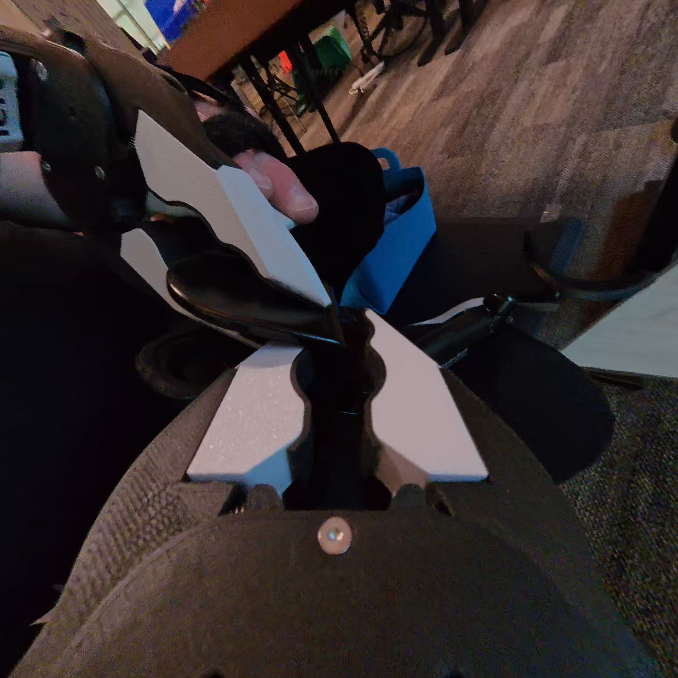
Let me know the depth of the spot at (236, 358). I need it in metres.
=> 0.136
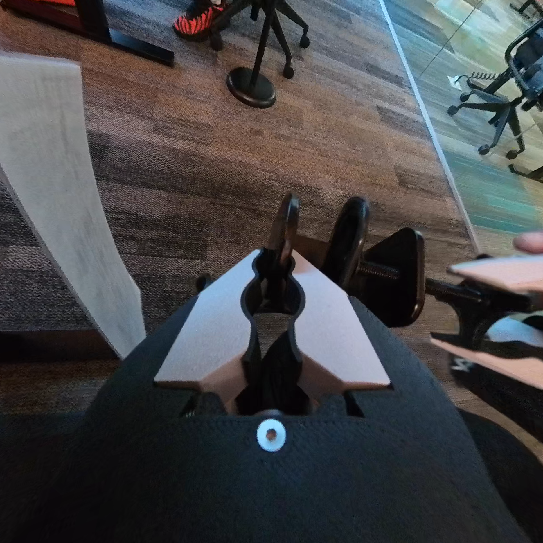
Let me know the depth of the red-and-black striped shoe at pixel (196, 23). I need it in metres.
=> 1.105
